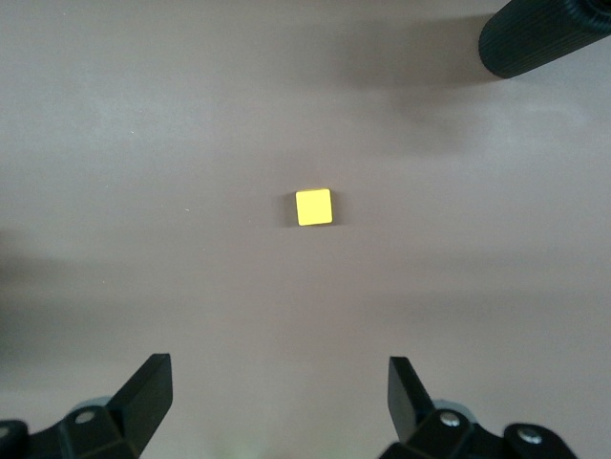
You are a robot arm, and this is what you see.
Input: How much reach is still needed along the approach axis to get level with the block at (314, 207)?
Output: 38.5 centimeters
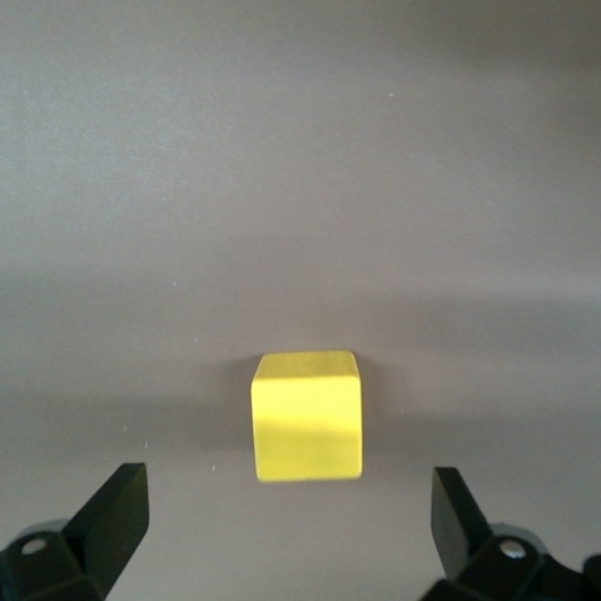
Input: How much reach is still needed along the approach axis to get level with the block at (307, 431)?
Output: 5.5 centimeters
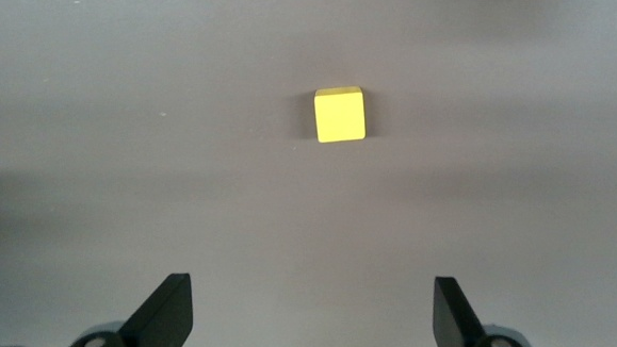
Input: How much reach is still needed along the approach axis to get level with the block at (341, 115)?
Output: 26.9 centimeters
